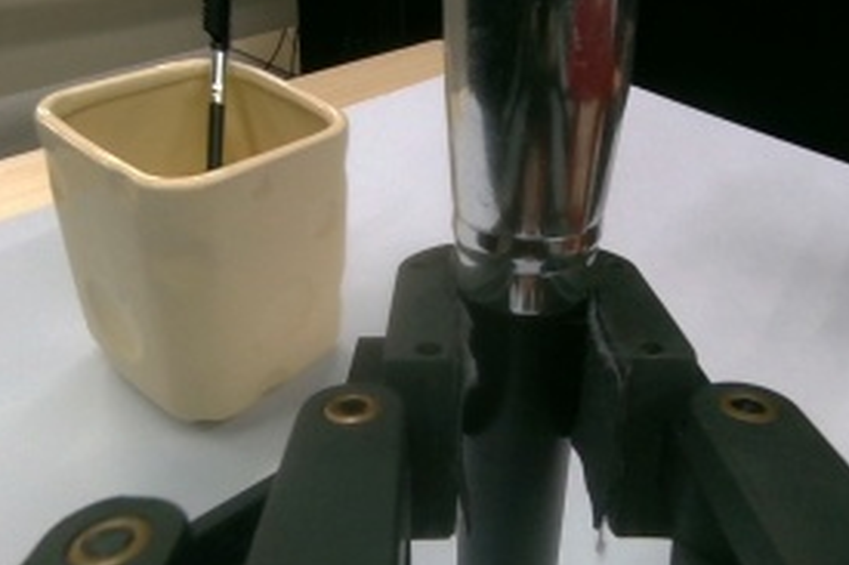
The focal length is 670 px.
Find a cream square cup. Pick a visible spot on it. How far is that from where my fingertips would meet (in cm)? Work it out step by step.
Where the fingertips would meet: pixel (506, 303), depth ≈ 11.4 cm
Cream square cup: pixel (205, 251), depth ≈ 19.9 cm
Ahead = object depth - fingertip depth = 19.9 - 11.4 = 8.5 cm
Right of the fingertips ≈ -8.2 cm
Down from the fingertips ≈ -1.0 cm
Distance = √(ahead² + right² + down²) = √(8.5² + (-8.2)² + (-1.0)²) = 11.9 cm
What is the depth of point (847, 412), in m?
0.30
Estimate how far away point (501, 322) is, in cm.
8.4
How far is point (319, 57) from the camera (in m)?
1.47
